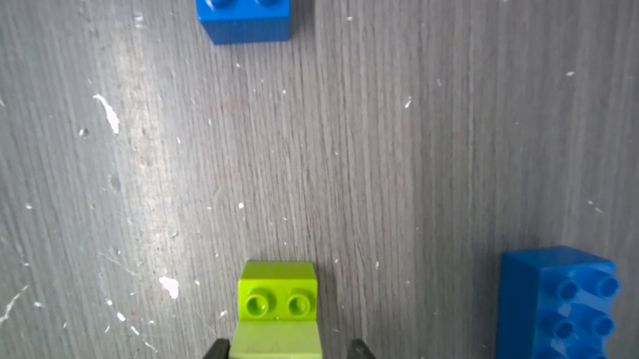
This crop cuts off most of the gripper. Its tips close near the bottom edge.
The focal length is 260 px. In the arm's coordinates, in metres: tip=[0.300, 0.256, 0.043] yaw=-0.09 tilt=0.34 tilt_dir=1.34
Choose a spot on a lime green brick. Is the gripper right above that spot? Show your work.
Lime green brick: pixel (276, 288)
Spot straight below the gripper: (298, 351)
Error right in the image ≈ -0.008 m
Error up in the image ≈ 0.020 m
Image right, in the arm's axes = (cos(yaw), sin(yaw)) = (cos(-0.09), sin(-0.09)) = (0.996, -0.090)
Image up, in the arm's axes = (-sin(yaw), cos(yaw)) = (0.090, 0.996)
Move = error right · image right + error up · image up = -0.008 · (0.996, -0.090) + 0.020 · (0.090, 0.996) = (-0.006, 0.021) m
Target = tip + move = (0.300, 0.256) + (-0.006, 0.021) = (0.294, 0.277) m
Distance to move = √((-0.006)² + 0.021²) = 0.022 m
Lined up (within 0.02 m)? 0.022 ≥ 0.02, so no
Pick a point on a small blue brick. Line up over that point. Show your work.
Small blue brick: pixel (560, 286)
Spot straight below the gripper: (298, 351)
Error right in the image ≈ 0.103 m
Error up in the image ≈ 0.019 m
Image right, in the arm's axes = (cos(yaw), sin(yaw)) = (cos(-0.09), sin(-0.09)) = (0.996, -0.090)
Image up, in the arm's axes = (-sin(yaw), cos(yaw)) = (0.090, 0.996)
Move = error right · image right + error up · image up = 0.103 · (0.996, -0.090) + 0.019 · (0.090, 0.996) = (0.104, 0.010) m
Target = tip + move = (0.300, 0.256) + (0.104, 0.010) = (0.404, 0.266) m
Distance to move = √(0.104² + 0.010²) = 0.104 m
Already lined up (within 0.02 m)? 0.104 ≥ 0.02, so no
